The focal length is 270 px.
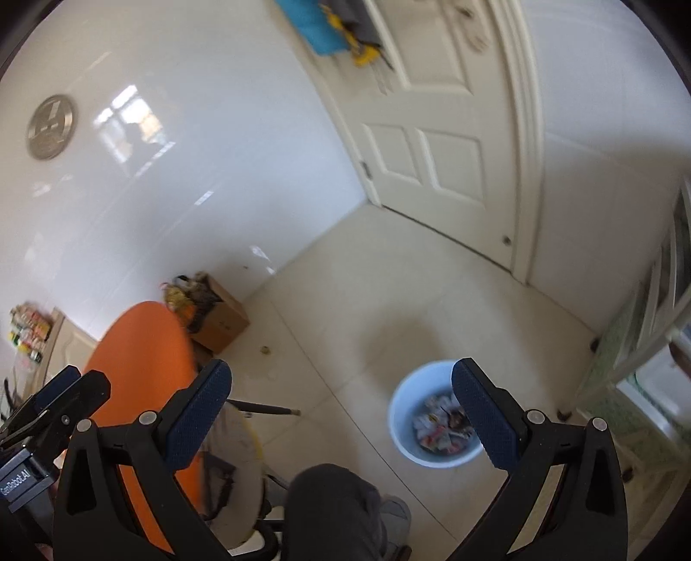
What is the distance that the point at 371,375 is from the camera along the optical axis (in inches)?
35.62

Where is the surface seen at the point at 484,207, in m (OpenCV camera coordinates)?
(0.512, -0.270, 0.809)

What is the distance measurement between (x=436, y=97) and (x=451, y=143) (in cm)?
16.3

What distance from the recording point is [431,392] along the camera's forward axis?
67.9 cm

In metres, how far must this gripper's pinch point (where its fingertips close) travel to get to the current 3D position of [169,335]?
0.295

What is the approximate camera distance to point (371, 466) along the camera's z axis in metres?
0.695

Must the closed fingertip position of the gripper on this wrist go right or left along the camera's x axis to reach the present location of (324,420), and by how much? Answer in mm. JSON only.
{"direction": "left", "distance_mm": 55}

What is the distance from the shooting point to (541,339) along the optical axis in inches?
27.73

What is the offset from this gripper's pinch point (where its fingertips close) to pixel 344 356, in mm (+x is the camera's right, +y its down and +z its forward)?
(20, 243, 867)

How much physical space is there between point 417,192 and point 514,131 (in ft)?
2.035

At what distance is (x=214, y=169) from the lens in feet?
3.354

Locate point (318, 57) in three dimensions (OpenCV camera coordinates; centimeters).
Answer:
(-8.8, -95.4, 81.2)

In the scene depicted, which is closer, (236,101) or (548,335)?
(548,335)

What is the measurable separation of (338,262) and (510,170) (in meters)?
0.912

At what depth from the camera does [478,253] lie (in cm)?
103.0

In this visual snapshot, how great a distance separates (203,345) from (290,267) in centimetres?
63.5

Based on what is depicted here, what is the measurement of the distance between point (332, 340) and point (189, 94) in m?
1.230

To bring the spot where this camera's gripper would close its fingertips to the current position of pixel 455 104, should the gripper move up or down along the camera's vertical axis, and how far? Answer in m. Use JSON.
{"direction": "up", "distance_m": 0.550}

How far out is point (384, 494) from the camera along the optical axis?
2.020 feet

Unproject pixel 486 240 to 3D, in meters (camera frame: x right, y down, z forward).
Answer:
(0.580, -0.170, 0.921)

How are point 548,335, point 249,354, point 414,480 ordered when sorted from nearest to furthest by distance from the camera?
point 414,480 → point 548,335 → point 249,354

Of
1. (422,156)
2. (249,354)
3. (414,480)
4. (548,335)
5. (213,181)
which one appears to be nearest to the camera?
(414,480)

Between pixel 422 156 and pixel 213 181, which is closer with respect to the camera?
pixel 422 156

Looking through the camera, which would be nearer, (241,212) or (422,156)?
(422,156)

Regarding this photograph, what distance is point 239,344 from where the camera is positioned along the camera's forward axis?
1251mm

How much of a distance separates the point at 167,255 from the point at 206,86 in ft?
2.633

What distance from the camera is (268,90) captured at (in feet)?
3.098
